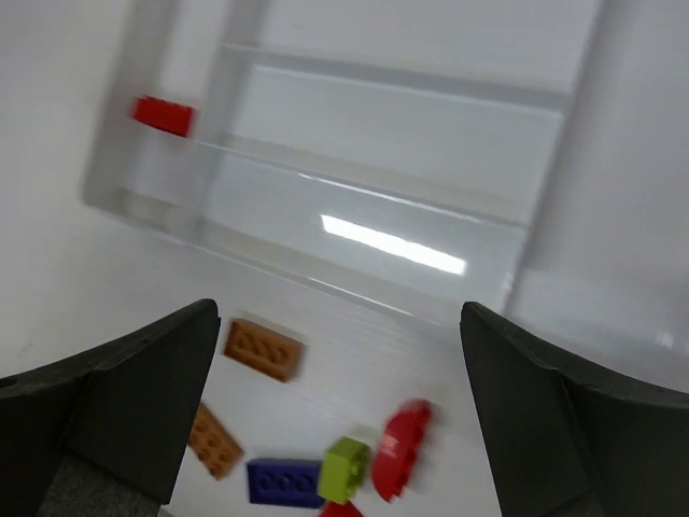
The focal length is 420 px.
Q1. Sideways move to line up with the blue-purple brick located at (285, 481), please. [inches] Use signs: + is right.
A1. -1.8

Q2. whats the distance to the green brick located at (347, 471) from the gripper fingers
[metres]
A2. 0.187

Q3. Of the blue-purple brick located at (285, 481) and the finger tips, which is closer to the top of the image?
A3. the finger tips

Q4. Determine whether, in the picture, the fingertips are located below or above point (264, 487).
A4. above

